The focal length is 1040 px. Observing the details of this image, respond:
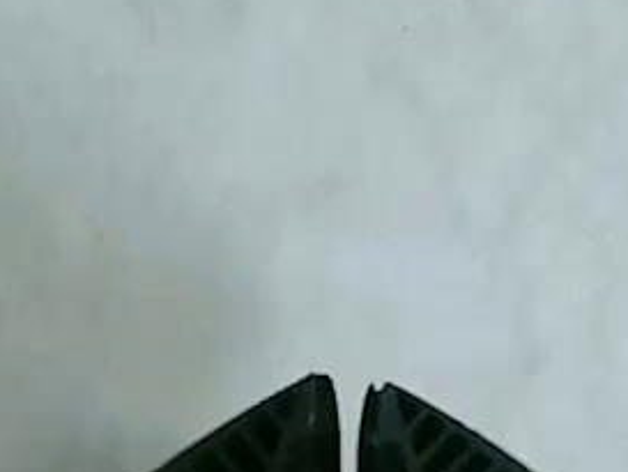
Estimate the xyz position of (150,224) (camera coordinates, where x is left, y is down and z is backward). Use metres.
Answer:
(0.024, -0.002, -0.153)

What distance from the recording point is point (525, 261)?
0.569 ft

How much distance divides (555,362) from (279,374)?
4.9cm

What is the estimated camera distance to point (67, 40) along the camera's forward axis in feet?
0.498

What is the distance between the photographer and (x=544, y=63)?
178 millimetres

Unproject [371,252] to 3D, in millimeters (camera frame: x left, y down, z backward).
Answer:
(-9, 3, -164)

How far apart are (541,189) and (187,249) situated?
62 mm

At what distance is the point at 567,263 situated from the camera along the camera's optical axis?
176 mm

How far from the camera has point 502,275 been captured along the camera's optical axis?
0.172 m

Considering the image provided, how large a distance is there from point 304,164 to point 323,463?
0.177ft

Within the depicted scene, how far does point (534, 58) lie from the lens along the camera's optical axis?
177mm

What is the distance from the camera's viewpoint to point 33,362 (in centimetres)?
14.6

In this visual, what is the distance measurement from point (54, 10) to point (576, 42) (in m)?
0.087

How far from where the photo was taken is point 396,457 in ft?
0.385

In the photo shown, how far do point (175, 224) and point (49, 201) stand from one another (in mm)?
18

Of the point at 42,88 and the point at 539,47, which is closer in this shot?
the point at 42,88

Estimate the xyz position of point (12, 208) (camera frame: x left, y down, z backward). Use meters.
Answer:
(0.041, -0.004, -0.147)

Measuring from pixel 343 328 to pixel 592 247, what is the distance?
48 millimetres

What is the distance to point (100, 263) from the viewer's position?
15.0cm
